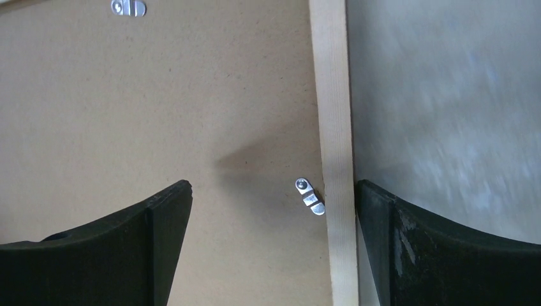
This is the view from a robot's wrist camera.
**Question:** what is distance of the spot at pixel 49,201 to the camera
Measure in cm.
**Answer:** 23.2 centimetres

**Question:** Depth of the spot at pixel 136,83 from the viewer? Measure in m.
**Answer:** 0.169 metres

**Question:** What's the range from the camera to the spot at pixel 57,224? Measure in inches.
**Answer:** 9.4 inches

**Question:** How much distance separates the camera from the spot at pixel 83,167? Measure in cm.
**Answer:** 20.6 centimetres

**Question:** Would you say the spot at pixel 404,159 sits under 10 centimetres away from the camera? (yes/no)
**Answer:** no

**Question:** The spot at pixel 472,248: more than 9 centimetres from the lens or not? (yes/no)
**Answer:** no

